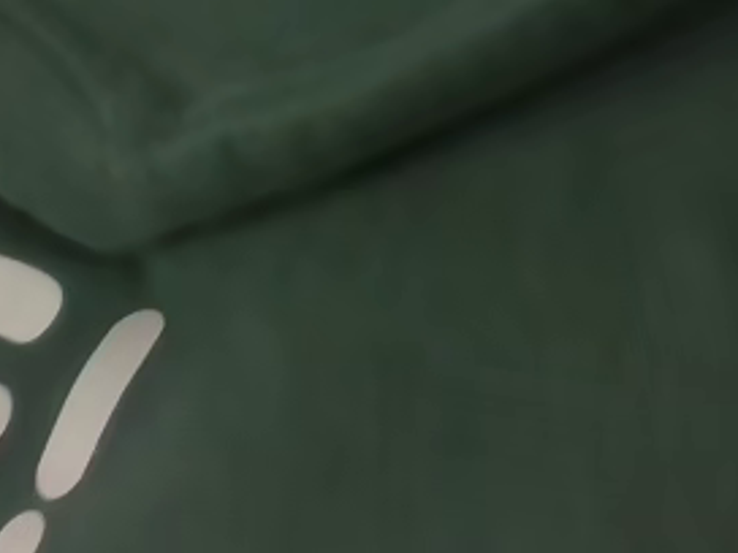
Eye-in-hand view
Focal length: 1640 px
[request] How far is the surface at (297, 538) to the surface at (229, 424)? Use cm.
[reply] approximately 2.3 centimetres
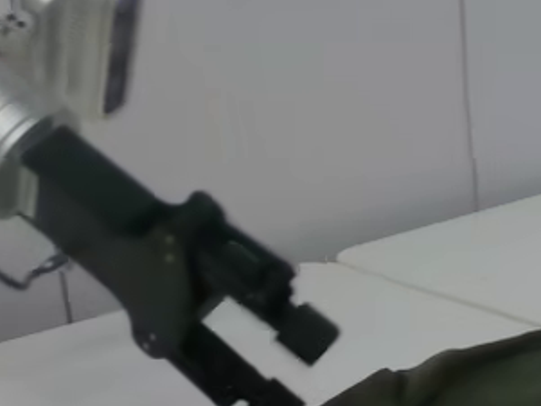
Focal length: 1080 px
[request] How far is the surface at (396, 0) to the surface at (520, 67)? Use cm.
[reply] approximately 14.5 centimetres
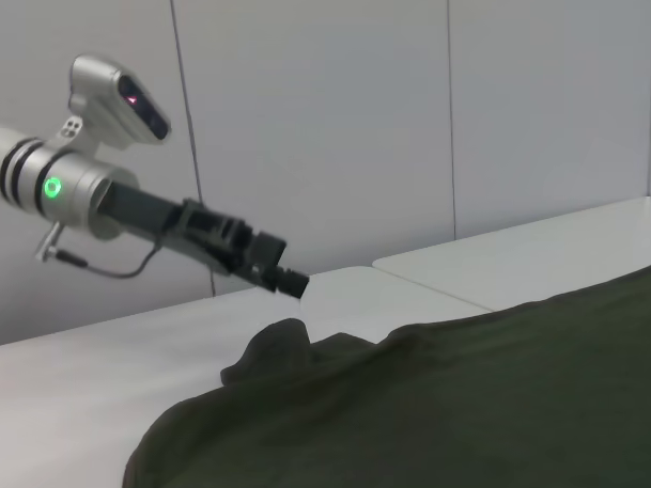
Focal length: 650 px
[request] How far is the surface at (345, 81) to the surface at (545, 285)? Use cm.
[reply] approximately 39.1 centimetres
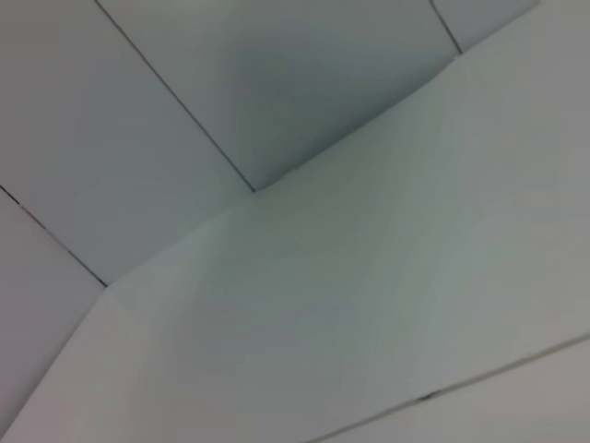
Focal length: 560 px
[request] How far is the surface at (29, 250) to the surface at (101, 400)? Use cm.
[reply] approximately 43.4 centimetres
